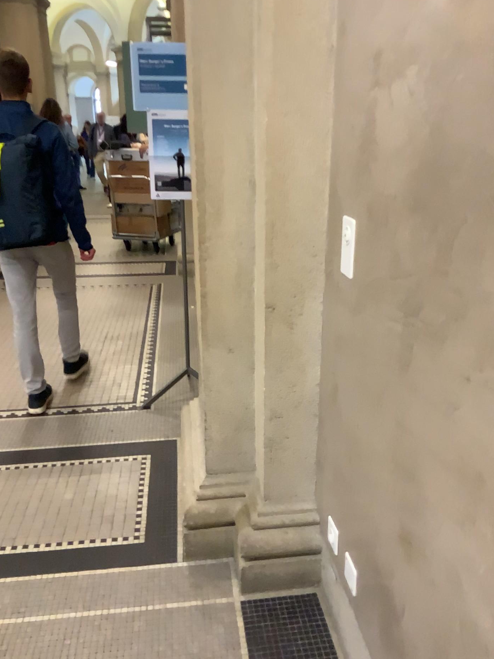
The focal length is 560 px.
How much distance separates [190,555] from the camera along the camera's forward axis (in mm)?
1999

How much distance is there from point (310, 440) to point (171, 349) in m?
1.93

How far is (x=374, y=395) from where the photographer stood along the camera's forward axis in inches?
49.6

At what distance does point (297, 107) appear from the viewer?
4.77 feet

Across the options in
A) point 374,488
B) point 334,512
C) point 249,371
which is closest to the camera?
point 374,488

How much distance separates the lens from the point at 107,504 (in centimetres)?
229

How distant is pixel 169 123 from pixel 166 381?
4.73 ft

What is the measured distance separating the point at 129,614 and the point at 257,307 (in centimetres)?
105

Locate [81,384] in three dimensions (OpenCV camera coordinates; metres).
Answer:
(-0.98, 0.33, 3.34)

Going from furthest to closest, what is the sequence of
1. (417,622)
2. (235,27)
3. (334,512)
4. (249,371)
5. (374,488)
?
(249,371) > (334,512) > (235,27) > (374,488) > (417,622)

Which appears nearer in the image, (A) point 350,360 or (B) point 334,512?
(A) point 350,360

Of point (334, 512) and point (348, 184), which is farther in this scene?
point (334, 512)

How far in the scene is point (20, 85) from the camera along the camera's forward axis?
107 inches

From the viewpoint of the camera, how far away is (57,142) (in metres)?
2.78

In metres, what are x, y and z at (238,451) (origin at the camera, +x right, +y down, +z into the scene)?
(-0.03, 0.43, 1.98)

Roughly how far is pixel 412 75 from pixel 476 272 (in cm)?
40

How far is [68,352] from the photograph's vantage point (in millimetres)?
3223

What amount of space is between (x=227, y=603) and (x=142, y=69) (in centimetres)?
229

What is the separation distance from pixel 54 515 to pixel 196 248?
125cm

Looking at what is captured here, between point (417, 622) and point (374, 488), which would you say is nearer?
point (417, 622)

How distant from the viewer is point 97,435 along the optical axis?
2802 mm

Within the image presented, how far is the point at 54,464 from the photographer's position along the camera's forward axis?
2569 mm

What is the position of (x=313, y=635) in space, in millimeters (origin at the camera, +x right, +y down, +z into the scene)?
(200, 921, 1699)
